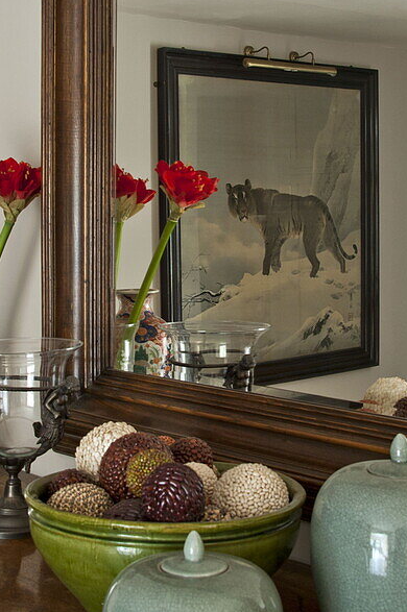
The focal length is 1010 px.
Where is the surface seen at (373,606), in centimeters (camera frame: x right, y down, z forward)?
(18, 31, 107)

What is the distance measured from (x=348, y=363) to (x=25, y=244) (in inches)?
32.1

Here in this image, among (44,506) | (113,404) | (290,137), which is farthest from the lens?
(113,404)

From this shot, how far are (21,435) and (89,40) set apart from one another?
70 centimetres

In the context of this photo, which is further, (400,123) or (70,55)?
(70,55)

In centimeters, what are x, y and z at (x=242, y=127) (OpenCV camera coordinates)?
(6, -27, 154)

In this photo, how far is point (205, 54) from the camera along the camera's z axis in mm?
1541

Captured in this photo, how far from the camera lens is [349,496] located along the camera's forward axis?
3.56ft

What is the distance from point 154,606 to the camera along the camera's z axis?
37.8 inches

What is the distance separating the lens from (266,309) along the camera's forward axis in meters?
1.55

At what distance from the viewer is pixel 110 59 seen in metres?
1.74

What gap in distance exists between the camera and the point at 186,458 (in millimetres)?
1357

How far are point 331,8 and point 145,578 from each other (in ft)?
2.79

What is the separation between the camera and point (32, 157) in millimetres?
1957

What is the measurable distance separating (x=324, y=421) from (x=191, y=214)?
1.32 ft

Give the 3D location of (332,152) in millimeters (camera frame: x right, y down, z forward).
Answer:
(188, -223, 1459)

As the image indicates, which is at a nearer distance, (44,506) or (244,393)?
(44,506)

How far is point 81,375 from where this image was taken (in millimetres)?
1832

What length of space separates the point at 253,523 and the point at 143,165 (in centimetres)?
73

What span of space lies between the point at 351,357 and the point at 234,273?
245 millimetres

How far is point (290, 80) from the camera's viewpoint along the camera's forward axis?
4.90ft

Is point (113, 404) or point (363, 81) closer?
point (363, 81)

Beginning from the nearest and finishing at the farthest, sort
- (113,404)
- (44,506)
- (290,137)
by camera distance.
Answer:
1. (44,506)
2. (290,137)
3. (113,404)
